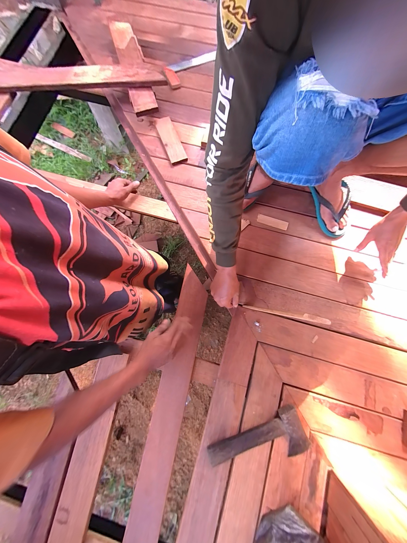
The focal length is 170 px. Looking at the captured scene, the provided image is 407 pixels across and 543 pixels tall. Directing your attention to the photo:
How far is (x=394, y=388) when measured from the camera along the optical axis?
49.2cm

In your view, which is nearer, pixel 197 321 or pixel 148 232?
pixel 197 321

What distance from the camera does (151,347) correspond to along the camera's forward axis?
426 millimetres

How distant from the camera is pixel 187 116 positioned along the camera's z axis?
2.295 feet

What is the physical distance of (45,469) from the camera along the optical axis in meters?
0.460

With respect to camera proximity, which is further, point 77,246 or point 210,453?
point 210,453

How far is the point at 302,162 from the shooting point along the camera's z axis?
0.794 ft

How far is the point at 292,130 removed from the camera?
0.223 m

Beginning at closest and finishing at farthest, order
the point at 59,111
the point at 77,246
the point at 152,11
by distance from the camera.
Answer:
the point at 77,246 → the point at 152,11 → the point at 59,111

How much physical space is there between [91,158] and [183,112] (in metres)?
1.245

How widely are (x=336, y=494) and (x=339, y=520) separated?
1.53 inches

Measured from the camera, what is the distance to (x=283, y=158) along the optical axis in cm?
24.9

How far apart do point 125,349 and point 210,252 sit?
410mm

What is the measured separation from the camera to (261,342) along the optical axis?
0.529 m

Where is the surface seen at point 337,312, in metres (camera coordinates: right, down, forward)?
(0.417, 0.127, 0.536)

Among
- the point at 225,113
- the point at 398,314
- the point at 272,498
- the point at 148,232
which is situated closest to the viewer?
the point at 225,113

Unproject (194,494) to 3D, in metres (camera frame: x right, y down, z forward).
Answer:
(-0.024, 0.574, 0.445)

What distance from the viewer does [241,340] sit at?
1.740ft

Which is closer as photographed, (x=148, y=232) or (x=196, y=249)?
(x=196, y=249)

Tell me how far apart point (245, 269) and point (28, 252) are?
509 mm

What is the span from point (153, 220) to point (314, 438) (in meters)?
1.480

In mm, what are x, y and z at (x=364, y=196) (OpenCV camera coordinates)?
(553, -257, 592)

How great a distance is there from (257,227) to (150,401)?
4.299 feet
